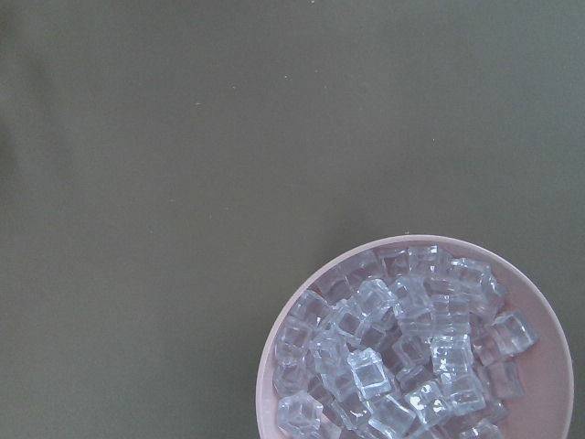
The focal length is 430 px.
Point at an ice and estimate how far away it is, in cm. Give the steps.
Position in the image: (370, 374)
Opposite edges: (362, 350), (378, 394)
Apparent span = √((378 − 362)² + (394 − 350)²) = 47 px
True span ≈ 3.4 cm
Distance = focal length × true span / apparent span = 430 × 3.4 / 47 = 31.1 cm
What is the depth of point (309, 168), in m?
0.357
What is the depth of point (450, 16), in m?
0.360
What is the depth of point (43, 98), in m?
0.348
